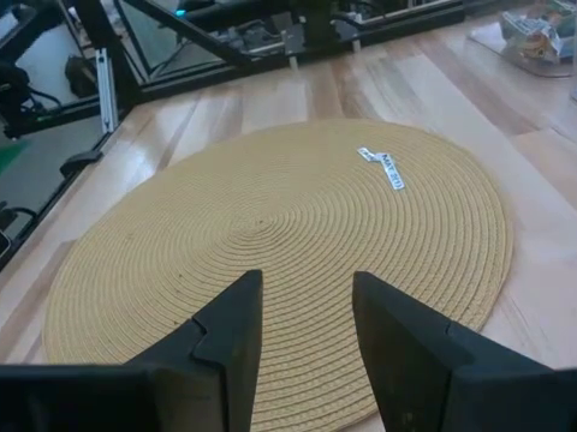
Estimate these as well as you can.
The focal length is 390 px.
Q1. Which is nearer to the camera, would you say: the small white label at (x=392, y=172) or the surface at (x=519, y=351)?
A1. The surface at (x=519, y=351) is closer.

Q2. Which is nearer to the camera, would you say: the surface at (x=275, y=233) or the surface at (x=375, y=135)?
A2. The surface at (x=275, y=233) is closer.

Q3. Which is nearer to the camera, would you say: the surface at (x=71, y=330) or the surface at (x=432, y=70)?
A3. The surface at (x=71, y=330) is closer.

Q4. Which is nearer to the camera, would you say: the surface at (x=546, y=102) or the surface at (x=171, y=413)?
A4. The surface at (x=171, y=413) is closer.

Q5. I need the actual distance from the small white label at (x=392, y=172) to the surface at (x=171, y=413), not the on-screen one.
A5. I'd say 33.5 cm.

